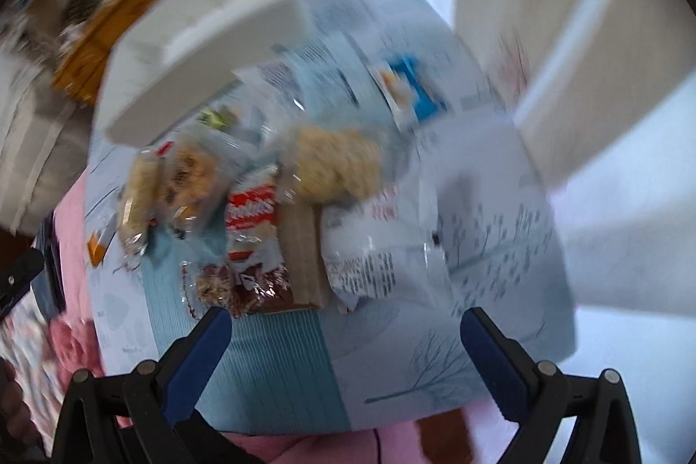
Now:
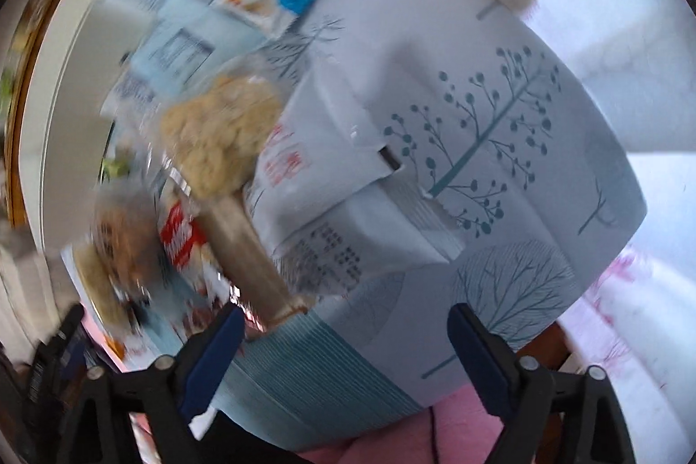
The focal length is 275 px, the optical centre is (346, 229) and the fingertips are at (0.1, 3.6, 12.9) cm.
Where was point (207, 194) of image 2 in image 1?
[305, 195]
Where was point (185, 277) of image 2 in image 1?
[231, 238]
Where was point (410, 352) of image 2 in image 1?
[369, 376]
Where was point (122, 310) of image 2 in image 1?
[145, 225]
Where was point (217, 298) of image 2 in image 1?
[259, 266]
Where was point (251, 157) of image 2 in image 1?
[346, 191]
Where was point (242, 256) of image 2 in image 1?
[295, 248]
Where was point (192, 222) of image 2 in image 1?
[274, 205]
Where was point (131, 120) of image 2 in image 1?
[261, 102]
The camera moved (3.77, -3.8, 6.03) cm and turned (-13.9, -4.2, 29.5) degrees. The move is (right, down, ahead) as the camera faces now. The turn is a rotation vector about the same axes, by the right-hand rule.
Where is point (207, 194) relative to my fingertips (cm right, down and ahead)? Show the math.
Same point in image 1: (305, 195)
Lens distortion: too large to triangulate
Depth ≈ 13.7 cm
Right of the camera ≈ -7.6 cm
Down from the camera ≈ -1.9 cm
Offset = (right, down, depth) - fingertips = (-7.6, -1.9, 13.7) - (0.1, 3.6, 12.9) = (-7.7, -5.5, 0.8) cm
Would the fingertips close on that exact spot? no
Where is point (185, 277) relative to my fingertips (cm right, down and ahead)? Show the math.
Same point in image 1: (231, 238)
Lens distortion: too large to triangulate
Depth ≈ 18.2 cm
Right of the camera ≈ -12.3 cm
Down from the camera ≈ 3.7 cm
Offset = (right, down, depth) - fingertips = (-12.3, 3.7, 18.2) - (0.1, 3.6, 12.9) = (-12.4, 0.1, 5.3) cm
Would the fingertips close on that exact spot? no
